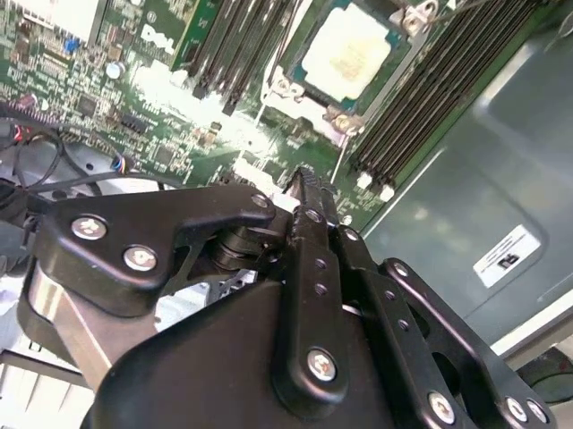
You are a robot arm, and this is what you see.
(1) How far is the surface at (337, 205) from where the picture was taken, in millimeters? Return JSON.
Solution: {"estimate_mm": 279}
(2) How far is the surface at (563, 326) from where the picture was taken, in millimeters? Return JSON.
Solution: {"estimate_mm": 132}
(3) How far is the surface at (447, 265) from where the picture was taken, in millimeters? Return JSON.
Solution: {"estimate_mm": 195}
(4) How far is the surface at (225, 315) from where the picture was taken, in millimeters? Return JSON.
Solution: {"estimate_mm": 71}
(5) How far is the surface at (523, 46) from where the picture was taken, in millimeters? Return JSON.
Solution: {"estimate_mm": 217}
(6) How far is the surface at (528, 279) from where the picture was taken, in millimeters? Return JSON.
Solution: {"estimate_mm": 149}
